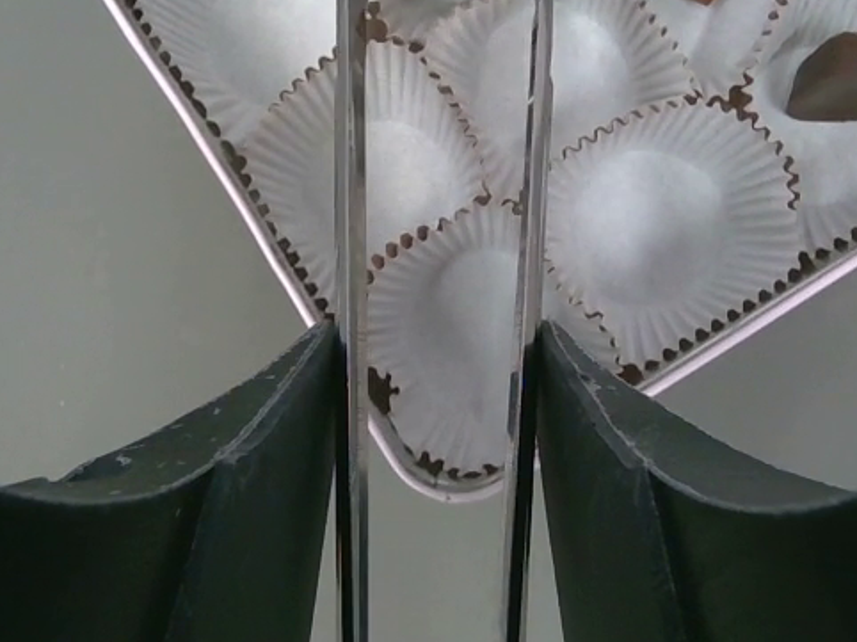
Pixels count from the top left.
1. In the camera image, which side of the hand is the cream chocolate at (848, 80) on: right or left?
Right
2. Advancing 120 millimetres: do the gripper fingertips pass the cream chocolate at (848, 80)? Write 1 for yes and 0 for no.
1
